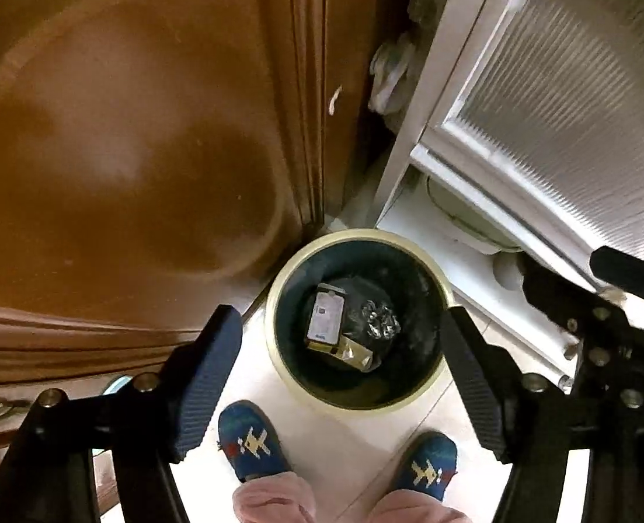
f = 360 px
- What's the distance from my viewpoint to the folded green-white wrapper at pixel (327, 320), in metres?
- 0.60 meters
- So how far away from us is pixel (532, 226) in this picture, in metres?
- 0.29 meters
- Let me know the depth of pixel (379, 470). In metres, please.
- 0.63 meters
- What is the depth value of pixel (558, 230), in metres?
- 0.27 meters
- What's the depth to pixel (230, 37), in metres?
- 0.12 meters
